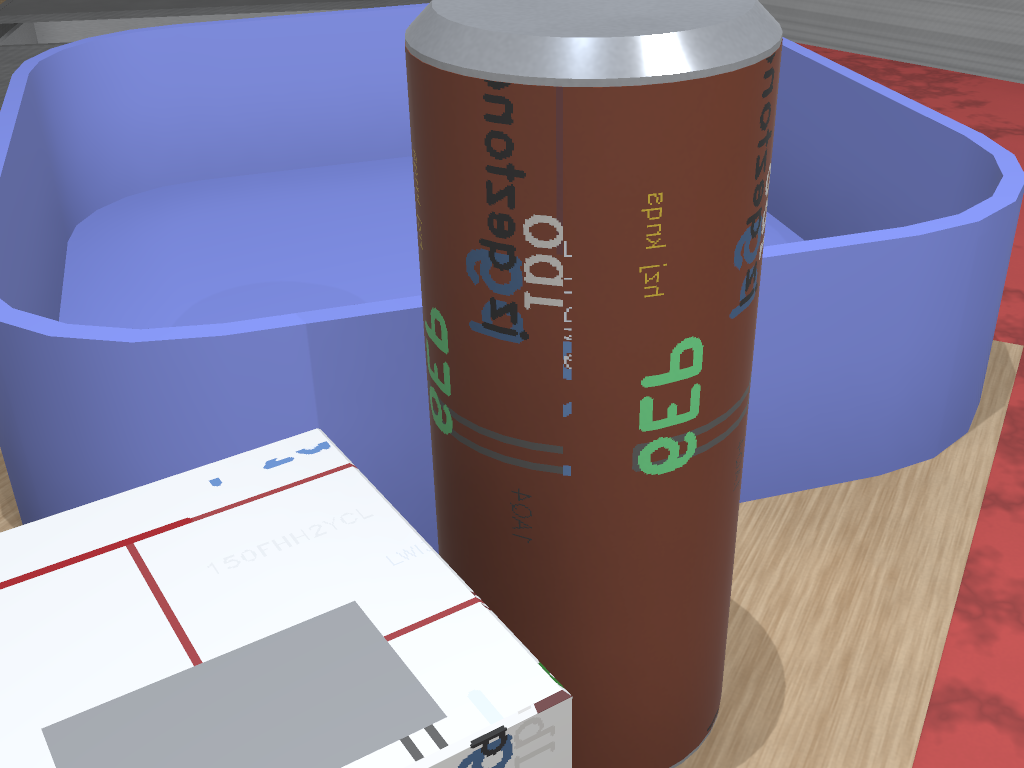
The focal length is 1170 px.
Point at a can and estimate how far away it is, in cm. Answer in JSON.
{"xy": [595, 334], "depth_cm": 16.0}
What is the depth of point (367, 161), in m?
0.499
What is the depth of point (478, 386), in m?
0.171
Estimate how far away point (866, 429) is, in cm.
28.5
